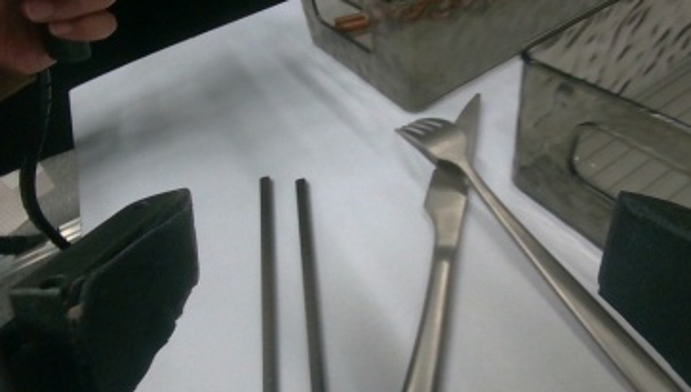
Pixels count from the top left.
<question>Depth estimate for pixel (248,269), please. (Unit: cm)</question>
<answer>That's 21.6 centimetres.</answer>
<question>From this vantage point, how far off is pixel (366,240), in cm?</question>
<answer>Looks like 21.2 centimetres.</answer>
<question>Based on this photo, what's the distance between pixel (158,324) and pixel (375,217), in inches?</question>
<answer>Estimated: 6.1 inches.</answer>
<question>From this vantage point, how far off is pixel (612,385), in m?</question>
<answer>Maybe 0.148 metres.</answer>
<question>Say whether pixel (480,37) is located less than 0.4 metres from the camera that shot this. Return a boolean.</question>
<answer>true</answer>
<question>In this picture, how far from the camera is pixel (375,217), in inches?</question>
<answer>8.7 inches or so.</answer>
